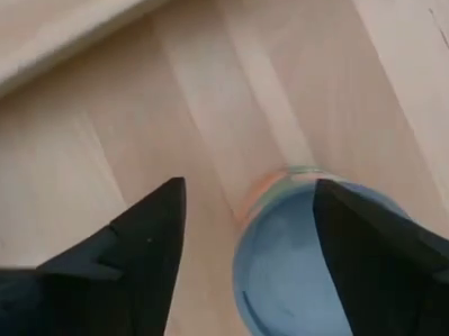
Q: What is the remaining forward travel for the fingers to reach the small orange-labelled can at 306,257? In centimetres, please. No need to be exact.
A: 4 centimetres
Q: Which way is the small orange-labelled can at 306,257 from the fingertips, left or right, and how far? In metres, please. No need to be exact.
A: 0.03 metres to the right
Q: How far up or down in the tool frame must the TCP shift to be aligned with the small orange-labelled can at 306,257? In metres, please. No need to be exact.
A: 0.06 metres down
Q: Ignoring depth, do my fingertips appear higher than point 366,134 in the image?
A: no
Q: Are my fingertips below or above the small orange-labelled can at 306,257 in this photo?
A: above
